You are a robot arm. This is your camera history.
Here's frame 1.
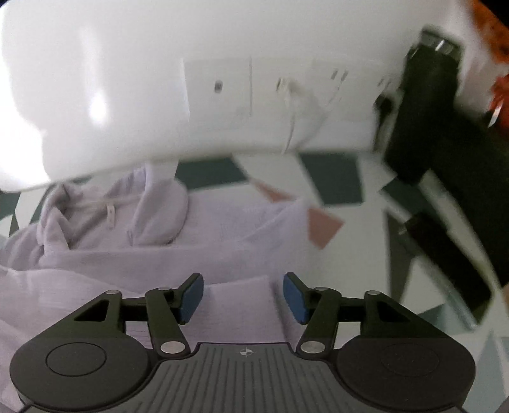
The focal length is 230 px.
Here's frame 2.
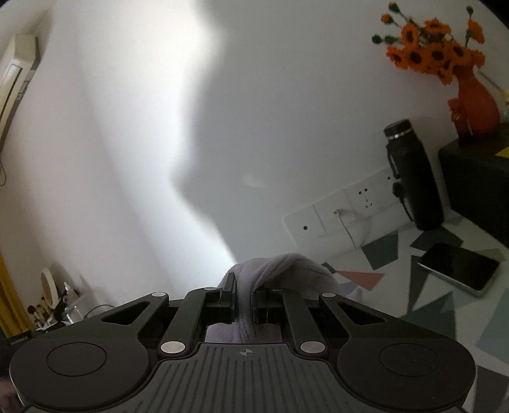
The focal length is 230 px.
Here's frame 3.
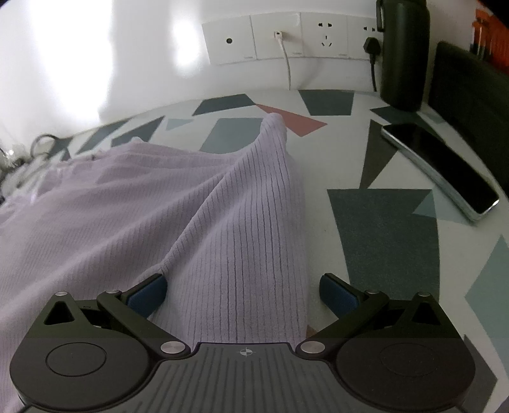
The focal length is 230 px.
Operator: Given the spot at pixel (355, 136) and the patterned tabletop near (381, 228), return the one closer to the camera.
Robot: the patterned tabletop near (381, 228)
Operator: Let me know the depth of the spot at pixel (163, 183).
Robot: approximately 20 centimeters
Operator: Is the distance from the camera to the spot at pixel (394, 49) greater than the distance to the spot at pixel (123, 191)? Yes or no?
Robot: yes
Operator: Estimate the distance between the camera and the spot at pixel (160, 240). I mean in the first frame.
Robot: approximately 24 centimeters
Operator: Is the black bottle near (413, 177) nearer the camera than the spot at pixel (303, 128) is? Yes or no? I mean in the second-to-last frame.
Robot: yes
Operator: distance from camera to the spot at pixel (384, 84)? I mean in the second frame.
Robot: approximately 43 centimeters
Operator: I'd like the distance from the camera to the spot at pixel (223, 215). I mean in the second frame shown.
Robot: approximately 64 centimeters
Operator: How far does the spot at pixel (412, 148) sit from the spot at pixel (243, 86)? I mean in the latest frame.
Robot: approximately 31 centimeters
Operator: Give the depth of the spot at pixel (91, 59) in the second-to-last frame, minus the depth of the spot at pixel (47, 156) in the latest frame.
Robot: 11 centimeters
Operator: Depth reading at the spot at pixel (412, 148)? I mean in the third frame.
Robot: approximately 21 centimeters
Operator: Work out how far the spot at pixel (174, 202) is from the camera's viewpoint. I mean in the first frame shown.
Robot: approximately 26 centimeters
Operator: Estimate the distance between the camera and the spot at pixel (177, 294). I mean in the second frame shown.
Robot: approximately 76 centimeters
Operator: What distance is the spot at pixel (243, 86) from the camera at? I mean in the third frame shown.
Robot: approximately 39 centimeters
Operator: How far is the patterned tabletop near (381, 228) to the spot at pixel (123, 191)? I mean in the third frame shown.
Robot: approximately 23 centimeters
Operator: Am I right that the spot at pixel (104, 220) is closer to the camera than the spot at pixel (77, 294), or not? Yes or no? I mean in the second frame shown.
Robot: yes
